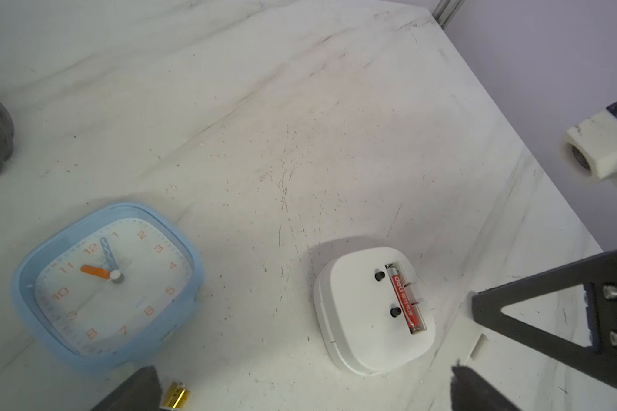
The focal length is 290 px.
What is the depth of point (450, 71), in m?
0.540
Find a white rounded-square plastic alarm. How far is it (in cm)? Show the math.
Position in the image: (376, 328)
Edges: (321, 330), (417, 293)
Apparent span = sqrt((417 - 321)^2 + (330 - 293)^2) = 103 px
Physical span ≈ 8.9 cm
Distance = focal length * physical span / apparent span = 290 * 8.9 / 103 = 25.1 cm
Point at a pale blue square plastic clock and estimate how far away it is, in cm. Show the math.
Position in the image: (104, 290)
Edges: (59, 232), (161, 341)
Apparent span = sqrt((161 - 59)^2 + (341 - 232)^2) = 149 px
Physical span ≈ 9.3 cm
Distance = focal length * physical span / apparent span = 290 * 9.3 / 149 = 18.1 cm
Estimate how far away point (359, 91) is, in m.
0.421
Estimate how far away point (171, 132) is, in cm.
28.9
